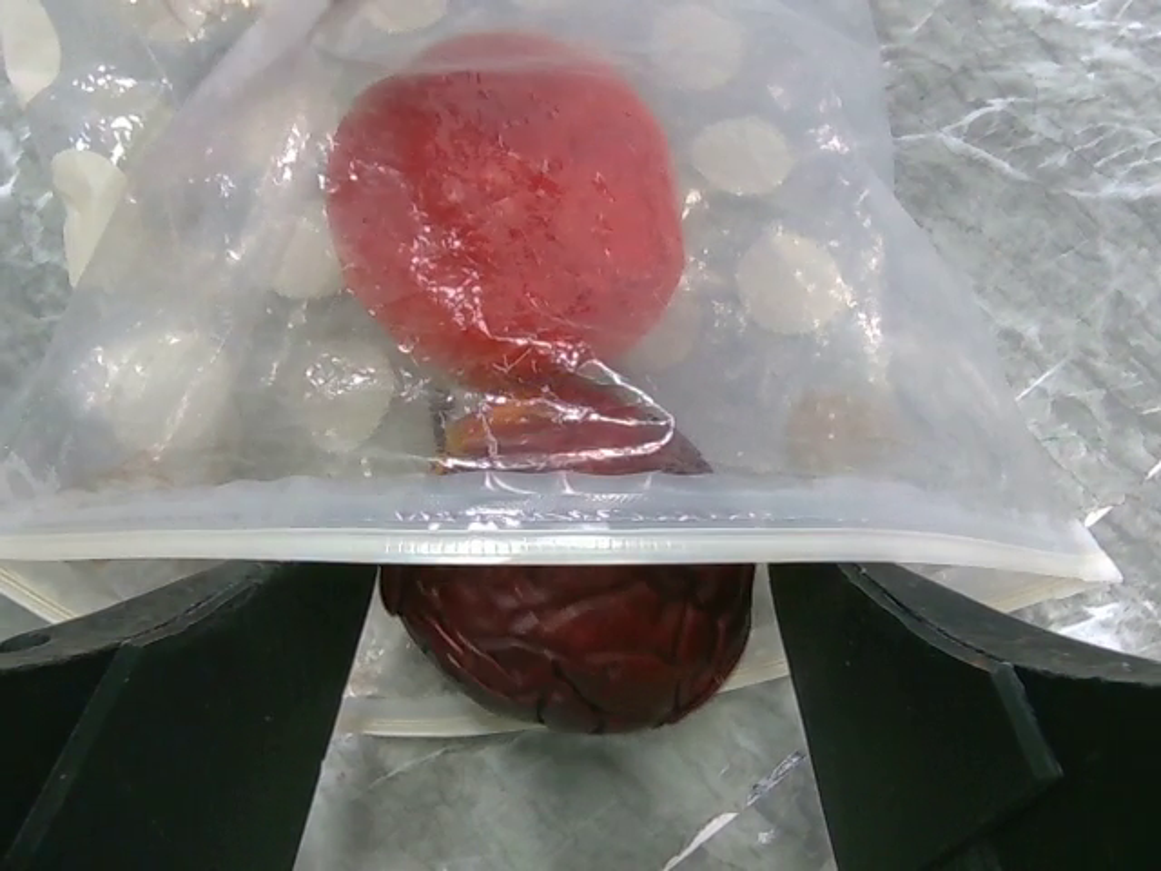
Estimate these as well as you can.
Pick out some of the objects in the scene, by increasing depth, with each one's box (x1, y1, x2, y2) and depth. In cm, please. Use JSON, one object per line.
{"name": "red round object", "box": [381, 566, 753, 733], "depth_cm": 11.7}
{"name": "red round object", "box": [328, 33, 684, 387], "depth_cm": 14.8}
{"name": "clear plastic zip bag", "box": [0, 0, 1116, 581], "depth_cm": 14.8}
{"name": "clear plastic zip bag", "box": [0, 0, 256, 285], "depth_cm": 20.2}

